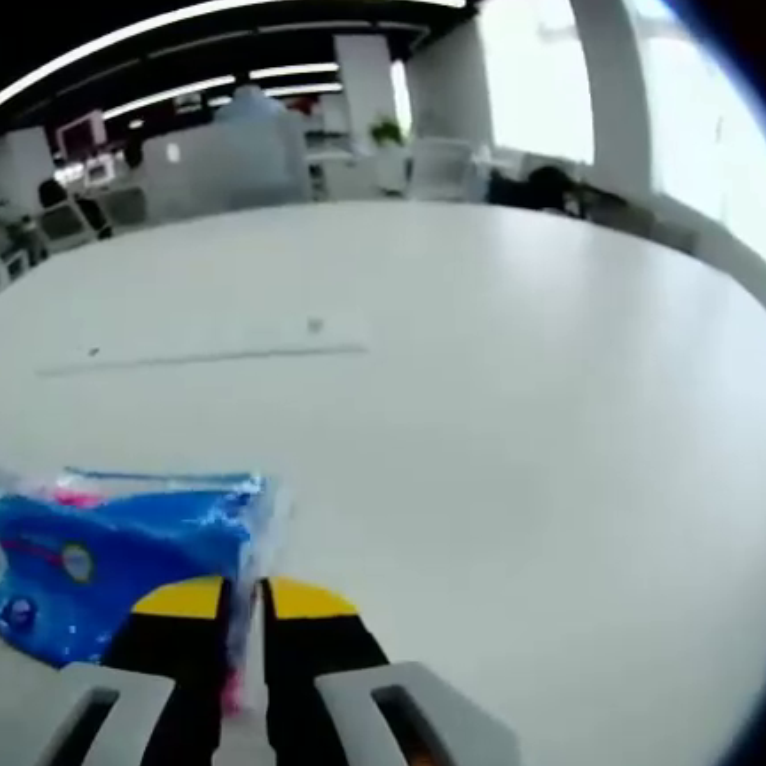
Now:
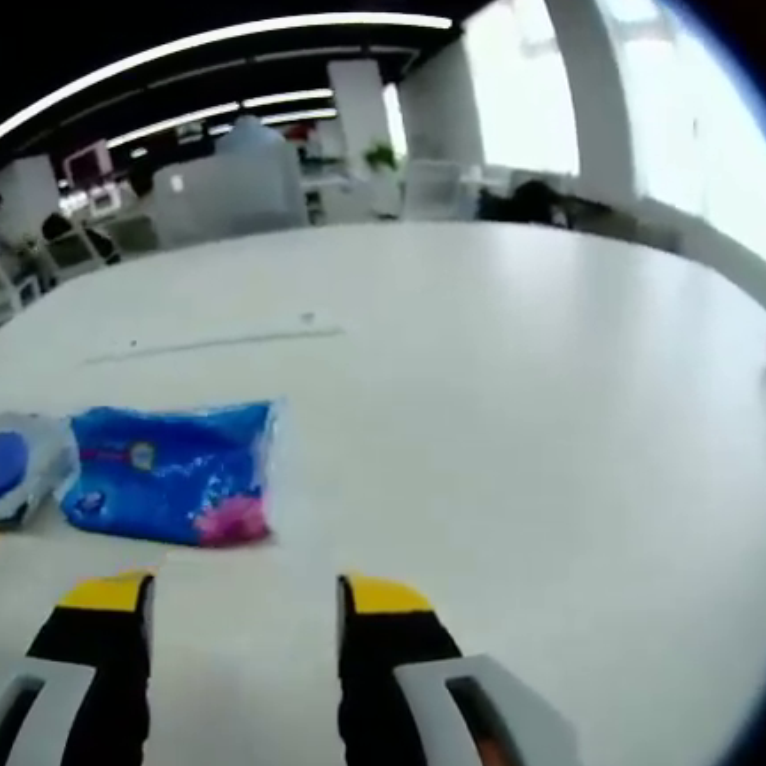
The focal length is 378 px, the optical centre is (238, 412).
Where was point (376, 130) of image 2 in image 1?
[382, 105]
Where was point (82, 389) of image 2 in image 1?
[29, 416]
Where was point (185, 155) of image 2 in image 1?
[182, 125]
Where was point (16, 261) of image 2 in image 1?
[6, 235]
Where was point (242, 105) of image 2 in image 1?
[244, 77]
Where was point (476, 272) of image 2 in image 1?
[512, 271]
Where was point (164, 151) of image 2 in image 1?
[161, 122]
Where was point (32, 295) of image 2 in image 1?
[21, 269]
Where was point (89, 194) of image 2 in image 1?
[85, 165]
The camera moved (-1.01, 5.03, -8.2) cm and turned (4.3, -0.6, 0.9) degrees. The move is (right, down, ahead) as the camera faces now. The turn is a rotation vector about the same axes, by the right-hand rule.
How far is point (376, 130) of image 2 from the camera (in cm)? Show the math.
Match in image 1: (382, 105)
Lens distortion: too large to triangulate
Depth ≈ 377.7 cm
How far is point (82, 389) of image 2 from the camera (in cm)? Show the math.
Match in image 1: (29, 416)
Lens distortion: too large to triangulate
Depth ≈ 35.8 cm
